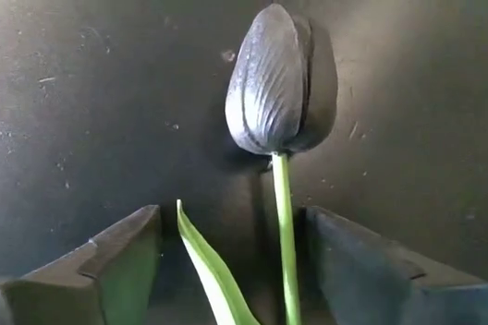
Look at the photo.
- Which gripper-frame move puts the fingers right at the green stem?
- 1 centimetre right / 3 centimetres up / 3 centimetres back
